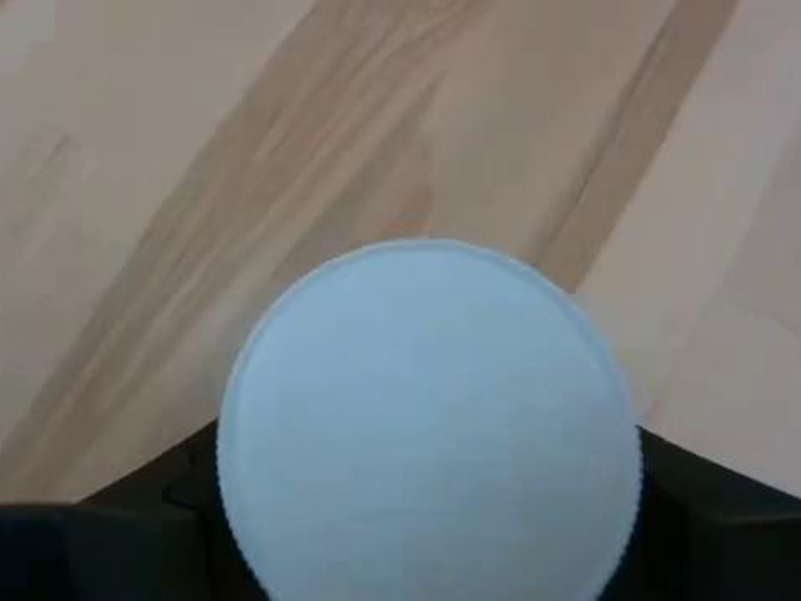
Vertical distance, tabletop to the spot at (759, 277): 0.0 centimeters
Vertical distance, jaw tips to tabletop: 1.7 centimeters
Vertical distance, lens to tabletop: 12.8 centimeters
